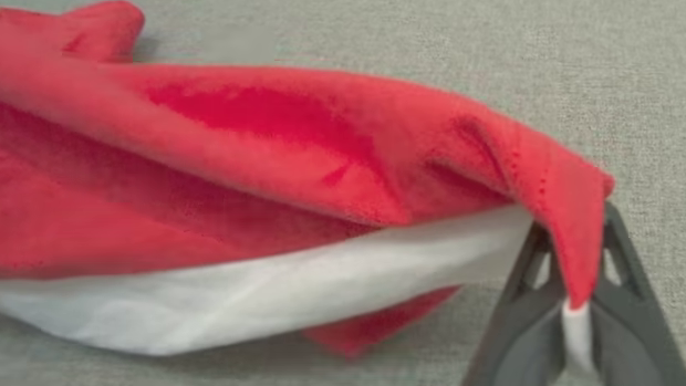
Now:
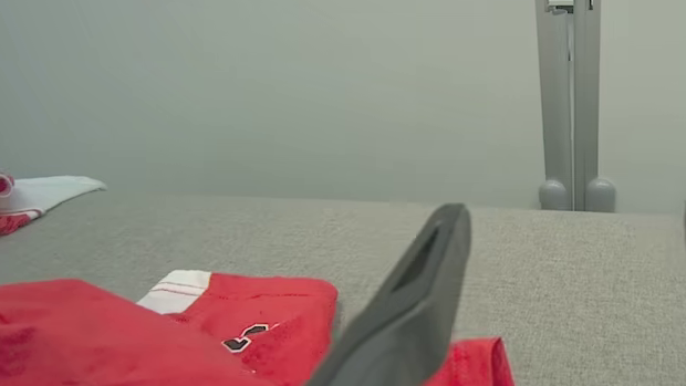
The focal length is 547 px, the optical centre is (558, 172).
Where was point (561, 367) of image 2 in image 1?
[506, 96]
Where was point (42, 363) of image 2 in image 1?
out of view
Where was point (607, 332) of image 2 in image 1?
[565, 57]
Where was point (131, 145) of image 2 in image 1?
out of view
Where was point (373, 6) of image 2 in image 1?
out of view
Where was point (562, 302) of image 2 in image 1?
[506, 30]
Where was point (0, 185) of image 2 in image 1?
out of view
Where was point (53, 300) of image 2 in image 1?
out of view
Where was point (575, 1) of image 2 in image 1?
out of view
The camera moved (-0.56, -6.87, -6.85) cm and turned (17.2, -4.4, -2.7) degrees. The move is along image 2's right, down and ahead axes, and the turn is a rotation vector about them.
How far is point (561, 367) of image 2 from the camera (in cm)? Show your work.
Same point in image 1: (506, 96)
Lens distortion: small
With the camera's turn undone = (506, 96) rotated by (-17.2, 4.4, 2.7) degrees = (548, 260)
Shift in y = 260 - 367 = -107 px
Pixels from centre = 260 - 172 = 88 px
Depth = (focal length · move down - pixels from centre · move ahead) / shift = (547 · (-6.87) - 88 · (-6.85)) / (-107) = (-3757.89 - (-602.8)) / (-107) = -3155.09 / (-107) = 29.5 cm
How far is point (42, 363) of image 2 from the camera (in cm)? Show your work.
Same point in image 1: out of view, so can't triangulate
Depth by eye ≈ 22.1 cm
